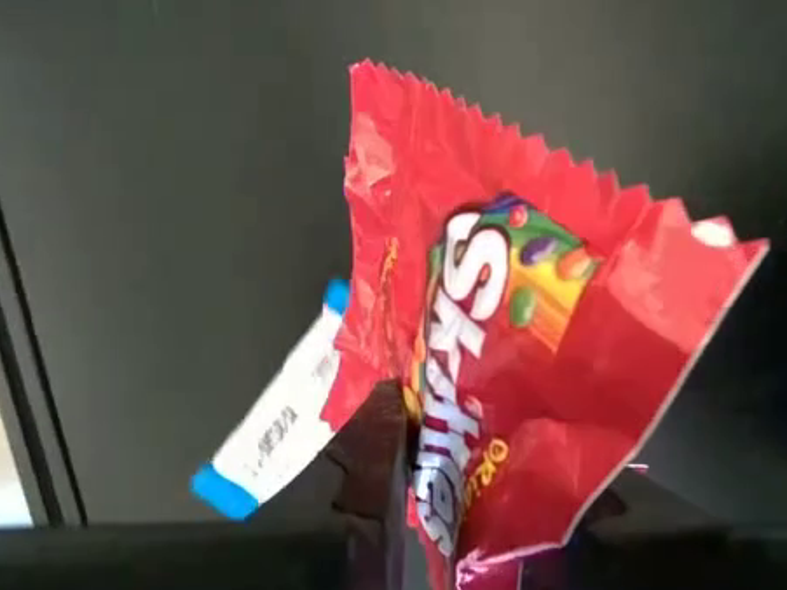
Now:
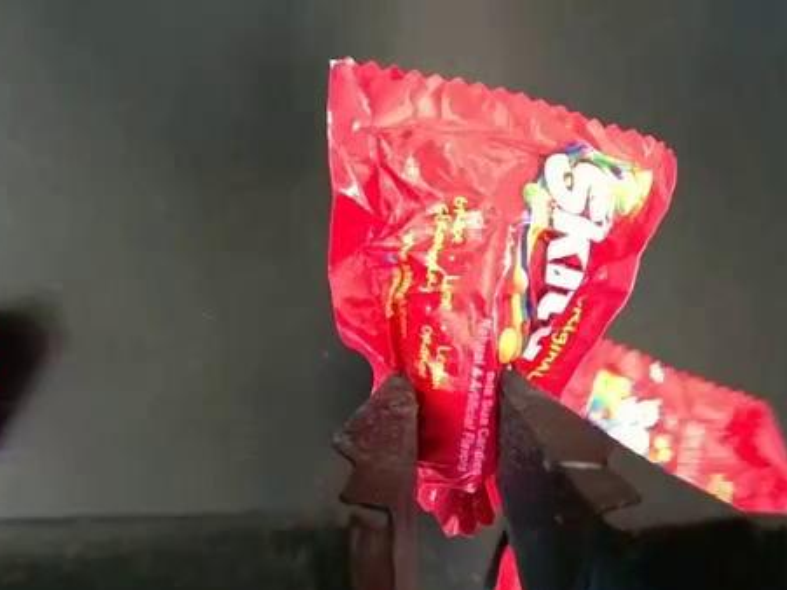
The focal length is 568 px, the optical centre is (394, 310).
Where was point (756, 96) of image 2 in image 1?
out of view
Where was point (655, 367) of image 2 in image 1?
out of view
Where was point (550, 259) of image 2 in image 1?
moved
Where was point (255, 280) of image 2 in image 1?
out of view
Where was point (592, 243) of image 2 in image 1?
moved
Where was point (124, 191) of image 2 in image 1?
out of view
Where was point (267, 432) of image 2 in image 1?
out of view
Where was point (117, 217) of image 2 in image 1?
out of view
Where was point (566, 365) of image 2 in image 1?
moved
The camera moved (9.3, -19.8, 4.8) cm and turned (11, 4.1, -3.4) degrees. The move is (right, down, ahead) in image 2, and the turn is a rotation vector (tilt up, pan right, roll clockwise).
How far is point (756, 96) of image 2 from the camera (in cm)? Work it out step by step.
In image 1: out of view, so can't triangulate
Depth ≈ 18.2 cm
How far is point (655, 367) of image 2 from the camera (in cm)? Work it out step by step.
In image 1: out of view, so can't triangulate
Depth ≈ 16.7 cm
